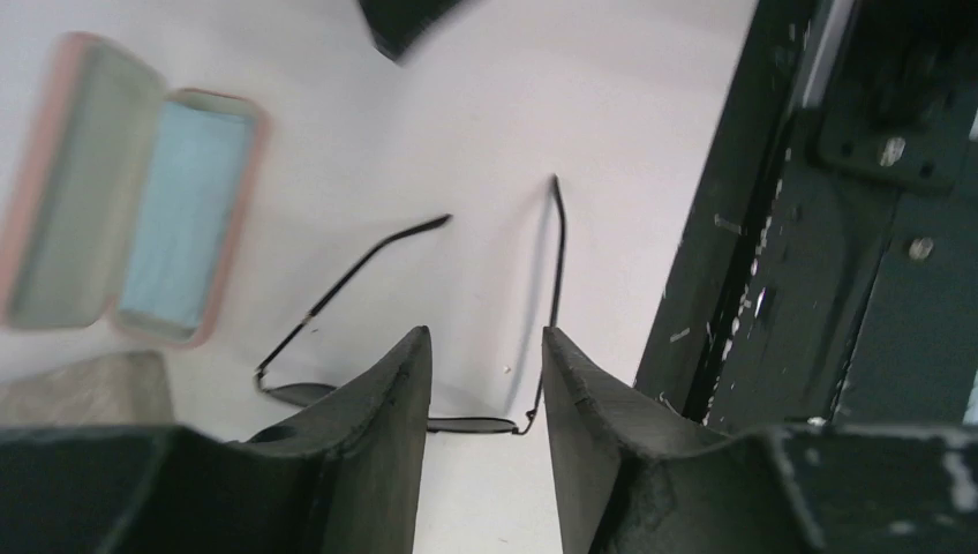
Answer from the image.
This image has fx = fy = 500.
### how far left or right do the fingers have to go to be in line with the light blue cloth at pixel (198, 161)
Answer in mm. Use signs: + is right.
-191

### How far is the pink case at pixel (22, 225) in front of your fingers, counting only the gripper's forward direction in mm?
97

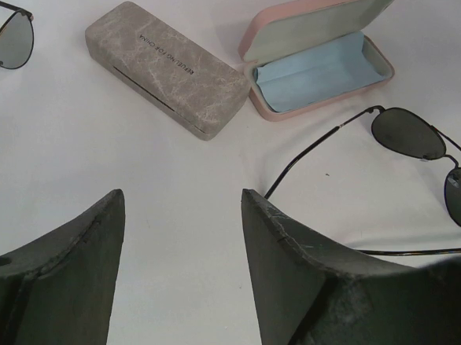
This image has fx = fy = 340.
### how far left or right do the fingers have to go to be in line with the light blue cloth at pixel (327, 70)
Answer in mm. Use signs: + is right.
155

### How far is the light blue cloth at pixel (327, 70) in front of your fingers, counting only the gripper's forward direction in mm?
225

